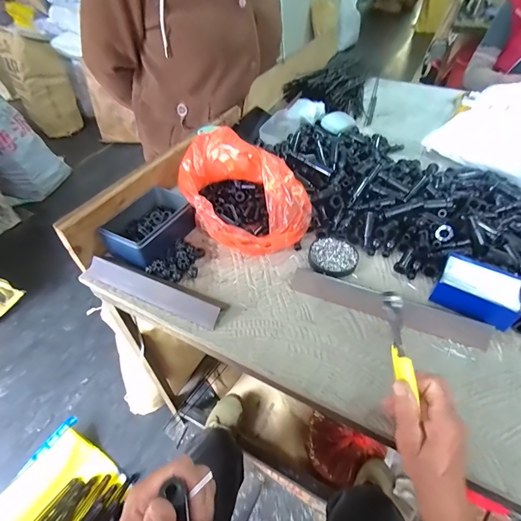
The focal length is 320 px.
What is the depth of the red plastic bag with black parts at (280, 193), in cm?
56.8
